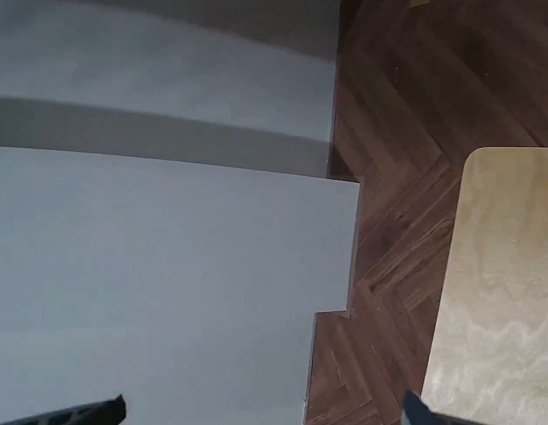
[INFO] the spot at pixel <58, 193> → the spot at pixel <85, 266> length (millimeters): 209
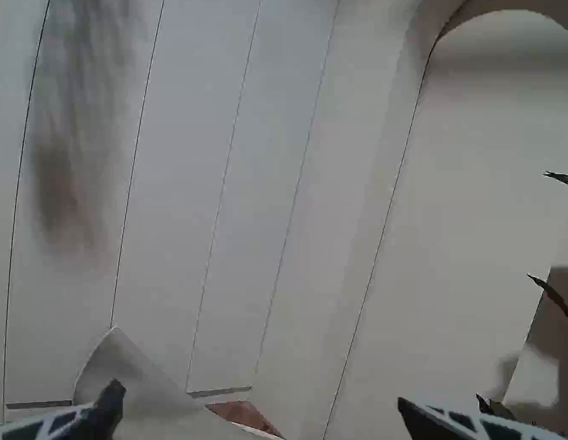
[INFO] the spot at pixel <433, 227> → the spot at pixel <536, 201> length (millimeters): 405
